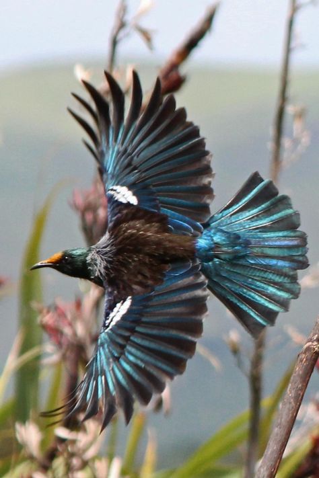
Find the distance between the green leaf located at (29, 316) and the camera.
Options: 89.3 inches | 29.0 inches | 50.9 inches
89.3 inches
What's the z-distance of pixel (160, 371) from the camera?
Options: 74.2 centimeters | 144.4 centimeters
144.4 centimeters
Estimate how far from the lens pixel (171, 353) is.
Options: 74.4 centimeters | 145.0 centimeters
145.0 centimeters
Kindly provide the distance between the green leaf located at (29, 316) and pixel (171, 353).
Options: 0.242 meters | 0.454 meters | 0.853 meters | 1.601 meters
0.853 meters
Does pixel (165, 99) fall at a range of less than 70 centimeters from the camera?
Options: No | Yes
No
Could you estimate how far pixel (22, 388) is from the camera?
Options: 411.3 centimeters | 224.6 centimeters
224.6 centimeters
